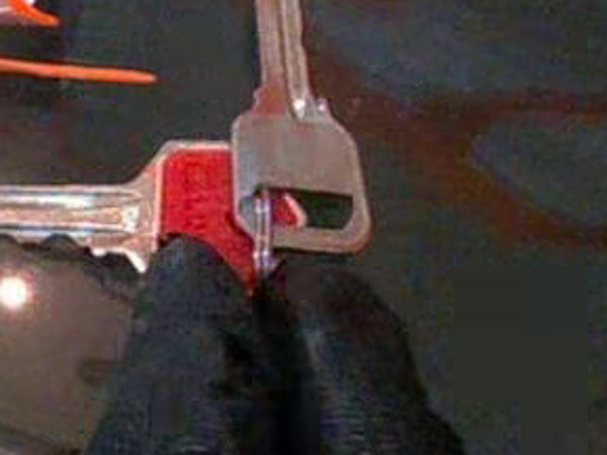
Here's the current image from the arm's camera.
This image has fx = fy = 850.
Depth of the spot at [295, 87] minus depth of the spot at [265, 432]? 4.7cm
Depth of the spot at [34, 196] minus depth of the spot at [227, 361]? 3.7cm
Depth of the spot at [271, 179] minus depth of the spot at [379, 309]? 2.4cm
